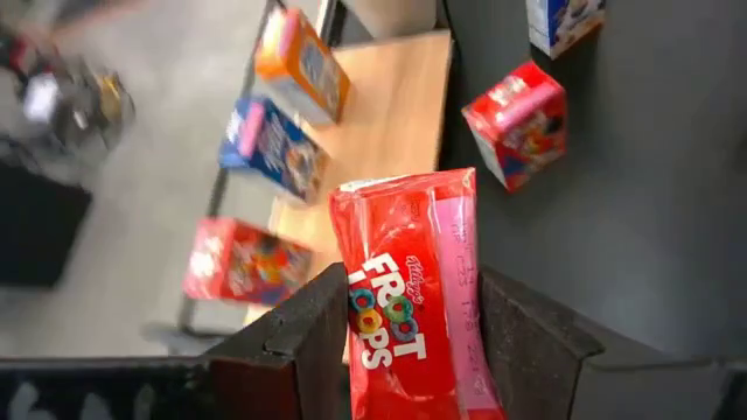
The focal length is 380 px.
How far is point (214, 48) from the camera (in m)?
2.274
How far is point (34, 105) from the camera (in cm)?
268.2
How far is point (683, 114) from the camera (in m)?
0.372
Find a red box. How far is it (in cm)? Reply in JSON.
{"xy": [517, 116], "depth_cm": 31.1}
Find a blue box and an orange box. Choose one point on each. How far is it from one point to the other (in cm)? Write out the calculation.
Blue box: pixel (269, 149), depth: about 38.3 cm
Orange box: pixel (297, 65), depth: about 40.3 cm
Offset across the image: about 9.6 cm
Depth offset = 40.3 - 38.3 = 2.0 cm
Total distance = sqrt(offset across the image^2 + depth offset^2) = sqrt(9.6^2 + 2.0^2) = 9.8 cm
